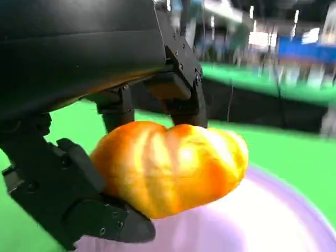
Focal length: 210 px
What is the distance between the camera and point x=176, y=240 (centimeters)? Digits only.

16.0

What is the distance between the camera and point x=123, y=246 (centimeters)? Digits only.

14.9

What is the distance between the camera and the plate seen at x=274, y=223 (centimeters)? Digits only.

18.6

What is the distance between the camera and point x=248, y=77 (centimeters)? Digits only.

91.2

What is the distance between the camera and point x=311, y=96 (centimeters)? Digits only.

75.3

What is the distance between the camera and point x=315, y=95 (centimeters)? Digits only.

74.5

